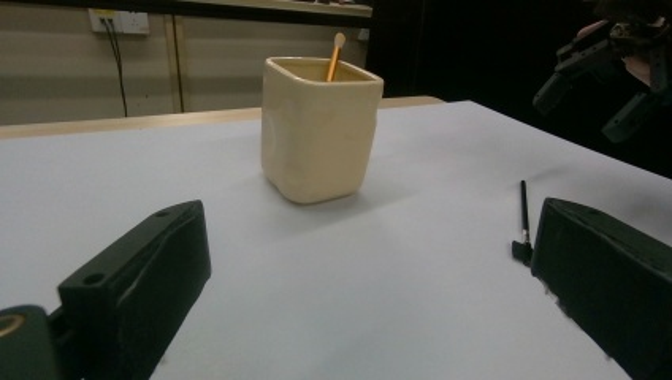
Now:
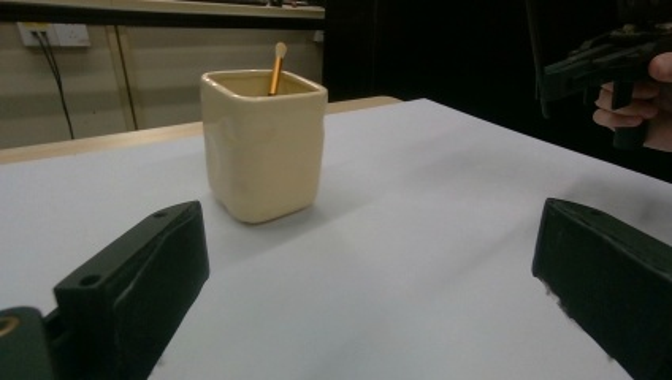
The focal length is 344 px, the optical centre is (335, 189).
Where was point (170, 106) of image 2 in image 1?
[215, 95]
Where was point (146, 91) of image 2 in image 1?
[195, 79]
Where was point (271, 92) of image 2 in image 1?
[328, 80]
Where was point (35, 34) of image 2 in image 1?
[103, 20]
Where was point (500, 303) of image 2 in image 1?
[541, 302]
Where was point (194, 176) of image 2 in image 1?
[246, 157]
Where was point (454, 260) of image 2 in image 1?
[495, 257]
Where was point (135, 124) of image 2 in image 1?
[182, 109]
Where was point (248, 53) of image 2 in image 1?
[293, 47]
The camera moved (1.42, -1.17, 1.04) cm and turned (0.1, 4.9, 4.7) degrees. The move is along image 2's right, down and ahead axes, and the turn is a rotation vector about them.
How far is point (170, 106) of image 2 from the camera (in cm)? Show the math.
In image 1: (215, 95)
Lens distortion: small
With the camera's turn undone = (215, 95) rotated by (-0.1, -4.9, -4.7) degrees = (173, 104)
Shift in x = 173 - 170 = 3 px, too small to triangulate
Depth by eye ≈ 144.0 cm
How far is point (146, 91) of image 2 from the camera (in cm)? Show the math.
In image 1: (195, 79)
Lens distortion: small
With the camera's turn undone = (195, 79) rotated by (-0.1, -4.9, -4.7) degrees = (150, 89)
Shift in x = 150 - 146 = 4 px, too small to triangulate
Depth by eye ≈ 135.3 cm
